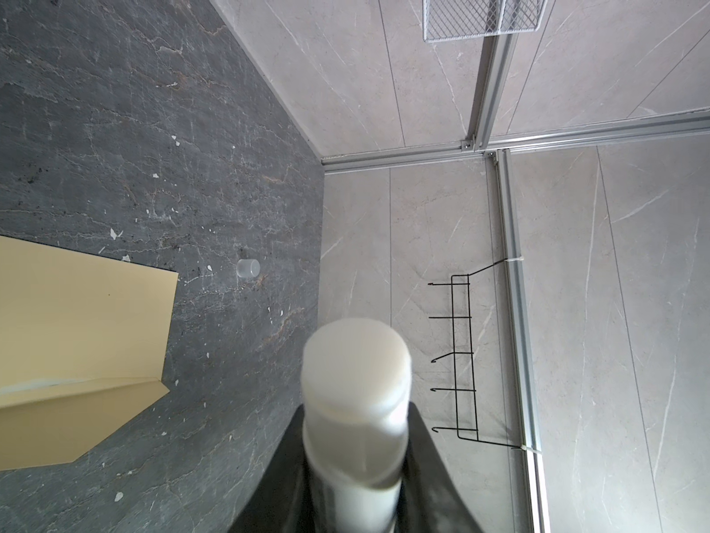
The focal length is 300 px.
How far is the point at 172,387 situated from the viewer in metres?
0.341

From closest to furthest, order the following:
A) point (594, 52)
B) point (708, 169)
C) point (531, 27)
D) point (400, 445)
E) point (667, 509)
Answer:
1. point (400, 445)
2. point (531, 27)
3. point (594, 52)
4. point (667, 509)
5. point (708, 169)

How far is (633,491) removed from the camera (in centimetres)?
58.7

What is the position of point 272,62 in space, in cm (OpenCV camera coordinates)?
(-15.1, -35.1, 53.3)

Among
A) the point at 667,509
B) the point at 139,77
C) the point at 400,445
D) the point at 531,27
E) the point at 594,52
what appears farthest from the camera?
the point at 667,509

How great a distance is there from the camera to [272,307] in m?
0.547

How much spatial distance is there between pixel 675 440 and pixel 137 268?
3.059 feet

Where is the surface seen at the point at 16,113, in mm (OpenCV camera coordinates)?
(-244, -103, 211)

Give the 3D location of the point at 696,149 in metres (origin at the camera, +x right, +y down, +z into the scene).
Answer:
(0.770, -0.247, 0.651)

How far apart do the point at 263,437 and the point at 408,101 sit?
2.197 feet

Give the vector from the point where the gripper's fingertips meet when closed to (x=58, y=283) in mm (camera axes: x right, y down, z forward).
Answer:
(-233, -35, 140)

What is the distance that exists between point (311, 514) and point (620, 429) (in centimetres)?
79.9

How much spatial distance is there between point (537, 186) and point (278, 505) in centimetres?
84.8

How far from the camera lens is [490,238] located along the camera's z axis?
2.411ft

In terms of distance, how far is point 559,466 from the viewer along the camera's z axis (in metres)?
0.624

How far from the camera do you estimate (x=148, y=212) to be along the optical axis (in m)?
0.311

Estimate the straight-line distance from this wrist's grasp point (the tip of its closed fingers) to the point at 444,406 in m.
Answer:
0.683

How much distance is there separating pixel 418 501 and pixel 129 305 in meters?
0.323

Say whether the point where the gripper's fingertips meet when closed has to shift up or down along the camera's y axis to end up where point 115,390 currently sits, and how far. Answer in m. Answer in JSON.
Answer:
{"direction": "down", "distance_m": 0.060}

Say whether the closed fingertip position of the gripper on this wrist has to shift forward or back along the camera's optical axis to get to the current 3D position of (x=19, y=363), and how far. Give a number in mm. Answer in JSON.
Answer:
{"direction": "forward", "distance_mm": 119}

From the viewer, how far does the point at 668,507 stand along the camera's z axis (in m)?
0.570

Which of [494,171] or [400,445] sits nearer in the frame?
[400,445]

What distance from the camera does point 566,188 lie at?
710mm

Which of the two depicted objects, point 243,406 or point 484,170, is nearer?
point 243,406

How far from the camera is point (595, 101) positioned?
61.7cm

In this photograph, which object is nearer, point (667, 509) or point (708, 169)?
point (667, 509)

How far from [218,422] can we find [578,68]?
82.0cm
